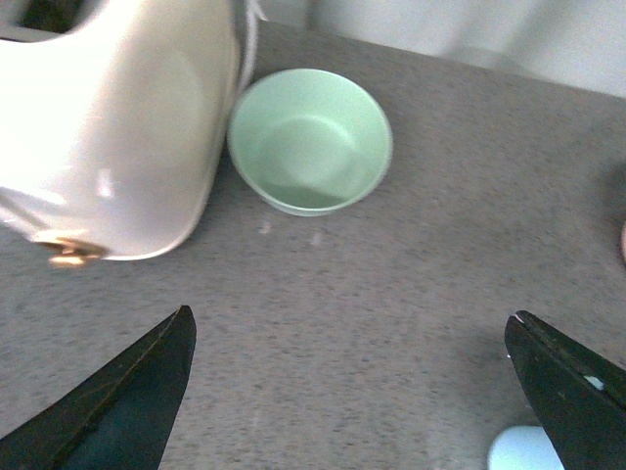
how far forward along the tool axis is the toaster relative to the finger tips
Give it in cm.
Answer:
Approx. 9.8 cm
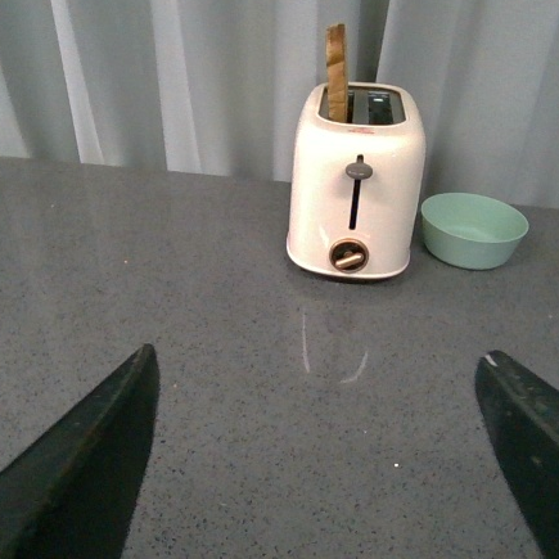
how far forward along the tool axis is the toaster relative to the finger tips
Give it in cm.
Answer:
Approx. 35.3 cm
